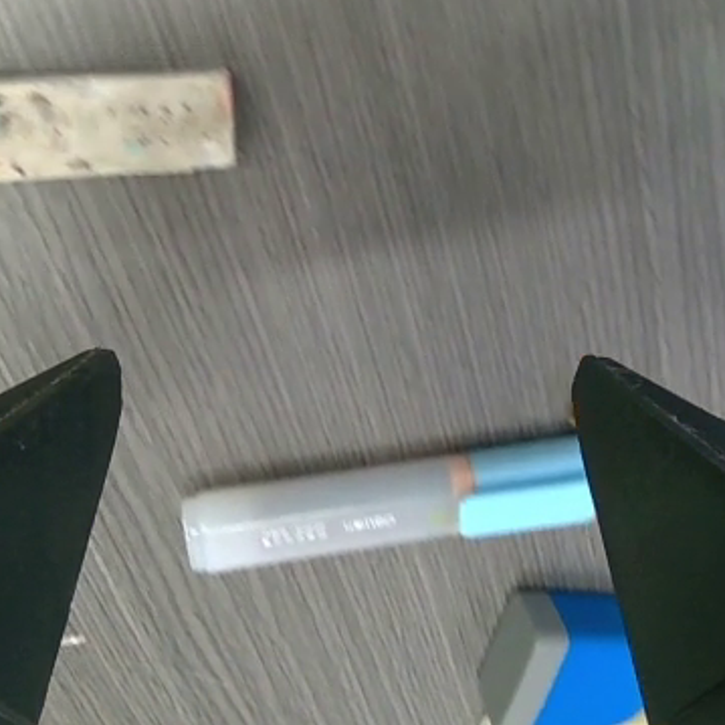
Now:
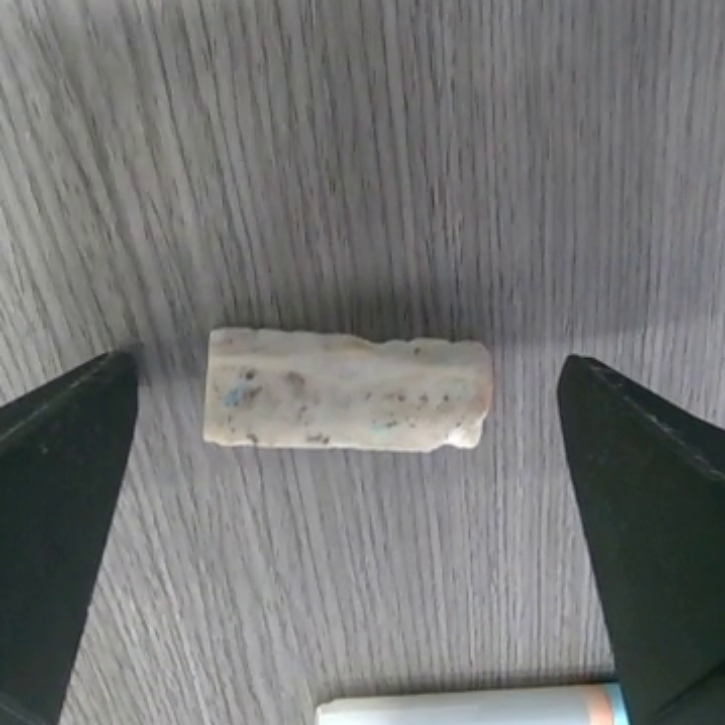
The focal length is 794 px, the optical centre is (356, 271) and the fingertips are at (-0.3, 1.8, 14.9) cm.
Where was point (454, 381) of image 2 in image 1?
[189, 89]
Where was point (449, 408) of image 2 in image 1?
[194, 120]
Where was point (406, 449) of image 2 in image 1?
[168, 170]
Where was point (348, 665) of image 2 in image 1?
[205, 452]
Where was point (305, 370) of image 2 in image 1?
[48, 91]
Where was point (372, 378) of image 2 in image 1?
[110, 90]
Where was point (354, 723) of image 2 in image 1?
[219, 509]
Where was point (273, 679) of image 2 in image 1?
[136, 477]
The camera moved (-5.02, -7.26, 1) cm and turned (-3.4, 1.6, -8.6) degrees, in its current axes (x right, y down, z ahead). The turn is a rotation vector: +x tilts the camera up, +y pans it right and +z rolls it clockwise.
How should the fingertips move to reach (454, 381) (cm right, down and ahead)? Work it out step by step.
Match in image 1: (189, 89)
Lens distortion: small
Corrected for the turn = (189, 89) rotated by (3.4, -1.6, 8.6) degrees = (196, 12)
Disparity in y = 12 - 381 = -369 px
Pixels from centre = 12 - 271 = -259 px
Depth = (focal length * move down - pixels from centre * move ahead) / disparity = (794 * (-7.26) - (-259) * 1) / (-369) = (-5764.44 - (-259)) / (-369) = -5505.44 / (-369) = 14.9 cm
Right of the camera = (x - centre x) * depth / focal length = (454 - 356) * 14.9 / 794 = 1.8 cm
Down from the camera = (y - centre y) * depth / focal length = (381 - 271) * 14.9 / 794 = 2.1 cm
From the fingertips = (right, down, depth) - fingertips = (1.8, 2.1, 14.9) - (-0.3, 1.8, 14.9) = (2.1, 0.3, 0.0) cm
If I closed now, would that point be between the fingertips? maybe
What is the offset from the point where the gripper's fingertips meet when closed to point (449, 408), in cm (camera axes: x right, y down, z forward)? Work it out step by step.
Match in image 1: (194, 120)
Lens distortion: small
Corrected for the turn = (194, 120) rotated by (3.4, -1.6, 8.6) degrees = (197, 45)
Disparity in y = 45 - 408 = -363 px
Pixels from centre = 45 - 271 = -226 px
Depth = (focal length * move down - pixels from centre * move ahead) / disparity = (794 * (-7.26) - (-226) * 1) / (-363) = (-5764.44 - (-226)) / (-363) = -5538.44 / (-363) = 15.3 cm
Right of the camera = (x - centre x) * depth / focal length = (449 - 356) * 15.3 / 794 = 1.8 cm
Down from the camera = (y - centre y) * depth / focal length = (408 - 271) * 15.3 / 794 = 2.6 cm
From the fingertips = (right, down, depth) - fingertips = (1.8, 2.6, 15.3) - (-0.3, 1.8, 14.9) = (2.1, 0.8, 0.4) cm
If I closed now, would that point be between the fingertips? maybe
